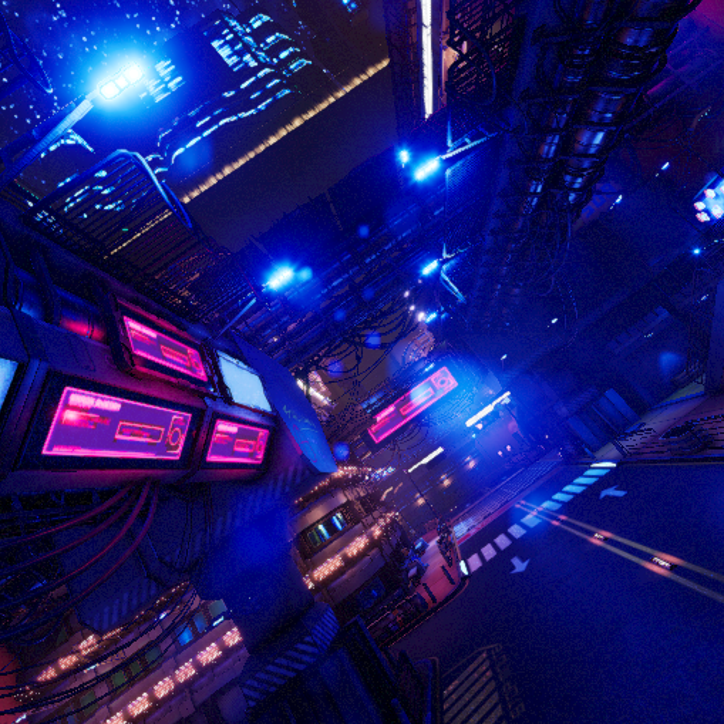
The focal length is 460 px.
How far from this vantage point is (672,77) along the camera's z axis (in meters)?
25.9

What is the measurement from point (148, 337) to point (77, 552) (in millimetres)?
12867

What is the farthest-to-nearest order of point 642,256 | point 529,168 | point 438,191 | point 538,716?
point 642,256, point 438,191, point 529,168, point 538,716

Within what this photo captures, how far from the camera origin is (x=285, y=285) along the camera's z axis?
26538 millimetres

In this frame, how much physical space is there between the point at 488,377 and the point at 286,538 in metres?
23.5

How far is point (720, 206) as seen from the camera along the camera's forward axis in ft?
107

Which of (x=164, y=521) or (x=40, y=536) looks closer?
(x=40, y=536)

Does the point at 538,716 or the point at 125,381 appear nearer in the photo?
the point at 125,381

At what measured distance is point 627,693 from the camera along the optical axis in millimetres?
9650

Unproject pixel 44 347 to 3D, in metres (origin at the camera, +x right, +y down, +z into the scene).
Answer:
(-4.57, -0.23, 6.48)

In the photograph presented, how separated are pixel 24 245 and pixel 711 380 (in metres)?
30.2

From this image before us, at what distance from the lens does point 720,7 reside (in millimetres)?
25599

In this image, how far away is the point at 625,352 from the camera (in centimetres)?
3382

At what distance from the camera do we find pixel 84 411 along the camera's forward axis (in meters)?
7.24

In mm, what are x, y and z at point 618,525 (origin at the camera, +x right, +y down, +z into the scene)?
(9731, 6124, 18056)

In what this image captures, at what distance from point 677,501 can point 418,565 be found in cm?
2185

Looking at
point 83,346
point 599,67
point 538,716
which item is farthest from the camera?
point 599,67

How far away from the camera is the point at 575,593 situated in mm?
15248

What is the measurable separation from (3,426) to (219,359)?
6.48m

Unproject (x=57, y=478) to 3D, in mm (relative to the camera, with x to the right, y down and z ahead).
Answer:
(-4617, 1738, 6993)

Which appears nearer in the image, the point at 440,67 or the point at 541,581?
the point at 541,581

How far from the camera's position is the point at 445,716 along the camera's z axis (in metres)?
13.8

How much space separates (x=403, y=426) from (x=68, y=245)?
160 feet
